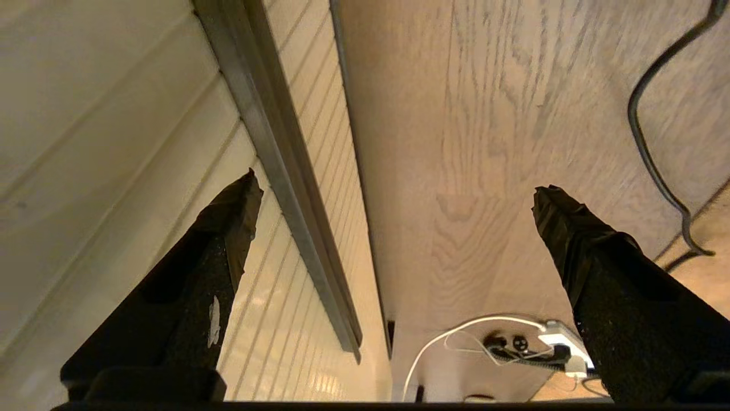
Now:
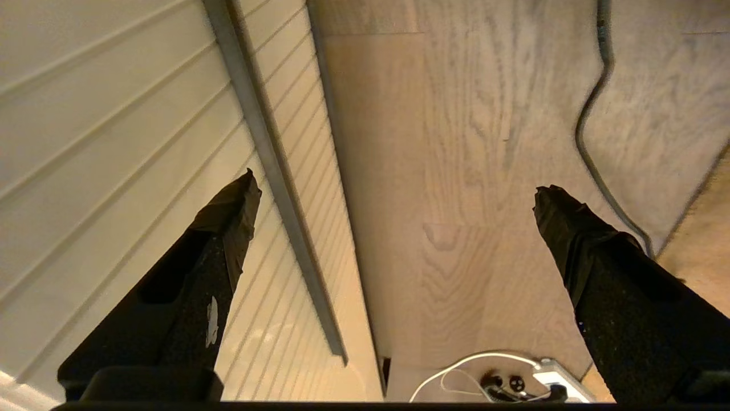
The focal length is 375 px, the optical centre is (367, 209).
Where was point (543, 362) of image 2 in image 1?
[548, 324]
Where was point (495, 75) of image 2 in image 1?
[537, 29]
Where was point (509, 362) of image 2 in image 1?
[514, 325]
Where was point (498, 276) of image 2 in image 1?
[513, 246]
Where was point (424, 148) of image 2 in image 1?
[444, 115]
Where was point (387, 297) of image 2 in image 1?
[394, 266]
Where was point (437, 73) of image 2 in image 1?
[467, 27]
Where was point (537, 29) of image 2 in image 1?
out of view
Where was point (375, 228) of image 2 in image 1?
[385, 199]
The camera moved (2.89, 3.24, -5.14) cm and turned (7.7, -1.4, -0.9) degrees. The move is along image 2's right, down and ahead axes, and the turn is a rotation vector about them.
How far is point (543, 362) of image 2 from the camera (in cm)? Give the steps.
In image 1: (548, 324)
Lens distortion: small
Corrected for the turn = (548, 324) rotated by (-7.7, 1.4, 0.9) degrees = (567, 387)
Shift in y = 387 − 362 = 25 px
Pixels from centre = 387 − 209 = 178 px
Depth = (focal length × move down − pixels from centre × move ahead) ÷ shift = (375 × 3.24 − 178 × (-5.14)) ÷ 25 = (1215 − (-914.92)) ÷ 25 = 2129.92 ÷ 25 = 85.2 cm
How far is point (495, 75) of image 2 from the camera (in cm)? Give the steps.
In image 1: (537, 29)
Lens distortion: small
Corrected for the turn = (537, 29) rotated by (-7.7, 1.4, 0.9) degrees = (541, 89)
Shift in x = 541 − 495 = 46 px
Pixels from centre = 541 − 367 = 174 px
Depth = (focal length × move right − pixels from centre × move ahead) ÷ shift = (375 × 2.89 − 174 × (-5.14)) ÷ 46 = (1083.75 − (-894.36)) ÷ 46 = 1978.11 ÷ 46 = 43.0 cm
